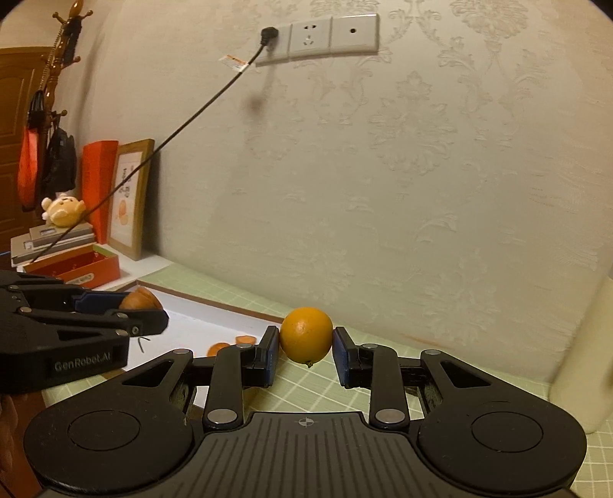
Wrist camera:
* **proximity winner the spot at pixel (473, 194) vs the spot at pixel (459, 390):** The spot at pixel (459, 390).
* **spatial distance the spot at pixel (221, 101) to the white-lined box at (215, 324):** 0.480 meters.
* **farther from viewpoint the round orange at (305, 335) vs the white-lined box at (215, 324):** The white-lined box.
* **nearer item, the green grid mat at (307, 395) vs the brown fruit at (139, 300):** The brown fruit.
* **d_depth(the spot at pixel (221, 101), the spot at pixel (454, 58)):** 0.234 meters.
